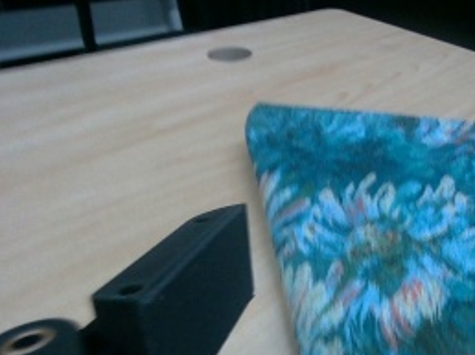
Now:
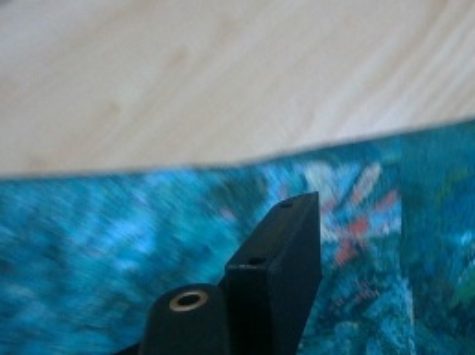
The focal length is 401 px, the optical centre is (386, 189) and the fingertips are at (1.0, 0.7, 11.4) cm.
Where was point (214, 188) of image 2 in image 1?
[394, 119]
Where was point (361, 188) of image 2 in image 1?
[464, 127]
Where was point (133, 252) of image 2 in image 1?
[355, 136]
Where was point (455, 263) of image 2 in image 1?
out of view
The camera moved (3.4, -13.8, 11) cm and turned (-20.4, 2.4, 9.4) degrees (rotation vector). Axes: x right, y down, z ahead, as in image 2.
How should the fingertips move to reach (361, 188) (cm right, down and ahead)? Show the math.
Match in image 1: (464, 127)
Lens distortion: small
Without the rotation = (464, 127) rotated by (20.4, -2.4, -9.4) degrees = (431, -46)
Parallax in y = -46 - 188 = -234 px
Pixels from centre = -46 - 189 = -235 px
Depth = (focal length * move down - pixels from centre * move ahead) / parallax = (401 * (-13.8) - (-235) * 11) / (-234) = (-5533.8 - (-2585)) / (-234) = -2948.8 / (-234) = 12.6 cm
Right of the camera = (x - centre x) * depth / focal length = (361 - 386) * 12.6 / 401 = -0.8 cm
Down from the camera = (y - centre y) * depth / focal length = (188 - 189) * 12.6 / 401 = 0.0 cm
From the fingertips = (right, down, depth) - fingertips = (-0.8, 0.0, 12.6) - (1.0, 0.7, 11.4) = (-1.8, -0.7, 1.2) cm
Between the fingers? maybe
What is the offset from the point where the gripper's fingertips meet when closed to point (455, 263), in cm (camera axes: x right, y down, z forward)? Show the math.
Match in image 1: out of view, so can't triangulate
Depth by eye ~ 12.9 cm
Right of the camera = (x - centre x) * depth / focal length = (455 - 386) * 12.9 / 401 = 2.2 cm
Down from the camera = (y - centre y) * depth / focal length = (263 - 189) * 12.9 / 401 = 2.4 cm
From the fingertips = (right, down, depth) - fingertips = (2.2, 2.4, 12.9) - (1.0, 0.7, 11.4) = (1.2, 1.7, 1.5) cm
Between the fingers? no
